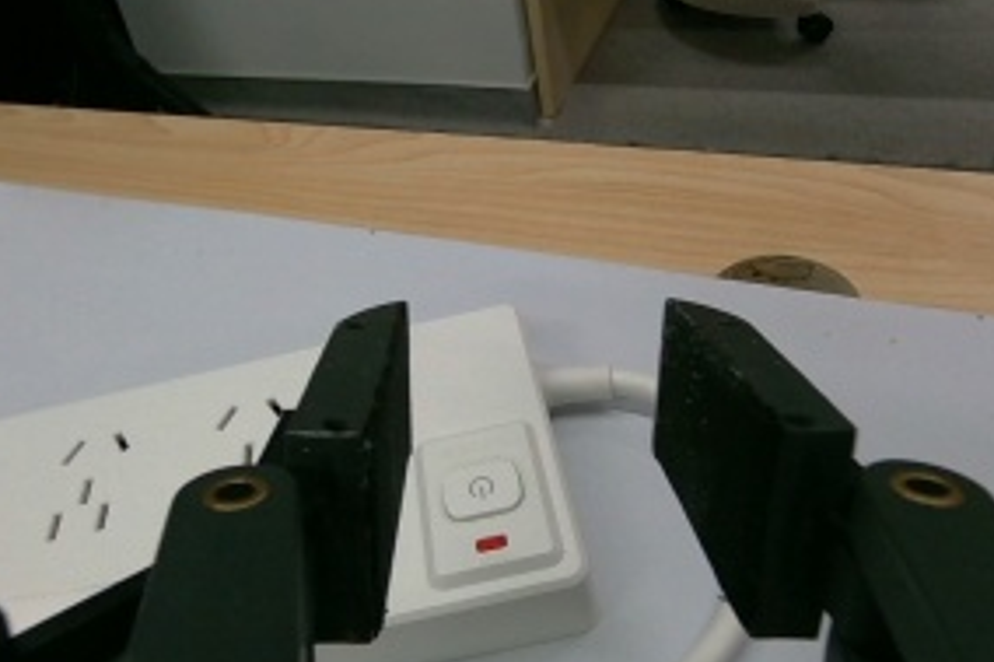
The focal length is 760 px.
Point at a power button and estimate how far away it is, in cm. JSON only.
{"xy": [481, 488], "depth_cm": 17.3}
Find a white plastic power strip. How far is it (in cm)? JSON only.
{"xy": [5, 513], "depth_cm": 19.7}
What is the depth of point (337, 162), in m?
0.38
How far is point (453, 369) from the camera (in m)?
0.20
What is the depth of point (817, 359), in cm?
21.5
